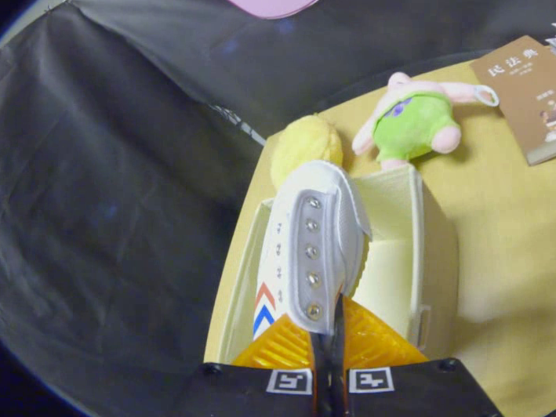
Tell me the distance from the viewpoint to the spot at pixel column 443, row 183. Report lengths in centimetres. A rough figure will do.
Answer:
31 centimetres
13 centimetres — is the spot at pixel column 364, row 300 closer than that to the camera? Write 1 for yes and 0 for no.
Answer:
0
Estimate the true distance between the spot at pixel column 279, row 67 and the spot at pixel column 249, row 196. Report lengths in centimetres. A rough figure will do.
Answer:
43 centimetres
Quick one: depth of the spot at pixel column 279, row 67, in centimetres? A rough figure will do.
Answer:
63 centimetres
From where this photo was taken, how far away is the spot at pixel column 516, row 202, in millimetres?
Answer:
220 millimetres
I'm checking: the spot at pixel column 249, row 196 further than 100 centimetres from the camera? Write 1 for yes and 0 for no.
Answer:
0
